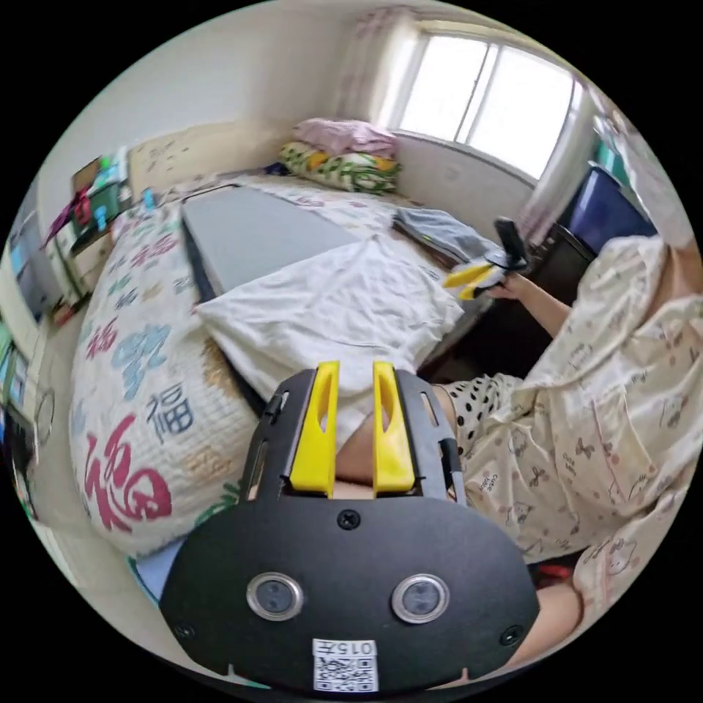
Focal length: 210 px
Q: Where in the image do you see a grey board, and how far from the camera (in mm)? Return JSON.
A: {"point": [256, 231], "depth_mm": 606}
